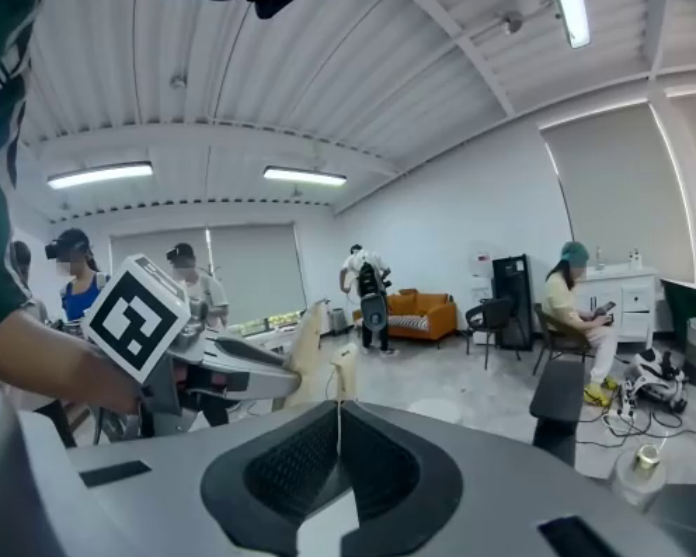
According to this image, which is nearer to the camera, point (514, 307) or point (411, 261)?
point (514, 307)

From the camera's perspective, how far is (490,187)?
2.309m

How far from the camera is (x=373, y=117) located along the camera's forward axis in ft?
6.868

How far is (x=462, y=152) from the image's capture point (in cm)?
248.5

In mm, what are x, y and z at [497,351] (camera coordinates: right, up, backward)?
(1696, -798, -2028)

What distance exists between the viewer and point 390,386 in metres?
1.853

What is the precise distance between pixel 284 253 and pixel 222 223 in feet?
4.097

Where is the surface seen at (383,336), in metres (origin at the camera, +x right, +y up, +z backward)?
(0.481, -0.766, -2.743)

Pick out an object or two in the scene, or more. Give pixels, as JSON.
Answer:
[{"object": "small glass", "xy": [636, 467]}]

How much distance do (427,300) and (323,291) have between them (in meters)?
2.085

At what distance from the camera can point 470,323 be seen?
202.8 cm

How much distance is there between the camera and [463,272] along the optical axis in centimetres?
272.2

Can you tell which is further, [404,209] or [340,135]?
[404,209]

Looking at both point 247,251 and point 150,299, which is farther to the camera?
point 247,251

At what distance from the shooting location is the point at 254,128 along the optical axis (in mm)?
1906

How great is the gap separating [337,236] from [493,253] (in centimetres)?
304.0

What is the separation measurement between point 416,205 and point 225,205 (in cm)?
322.3

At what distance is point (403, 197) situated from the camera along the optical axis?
3311 millimetres
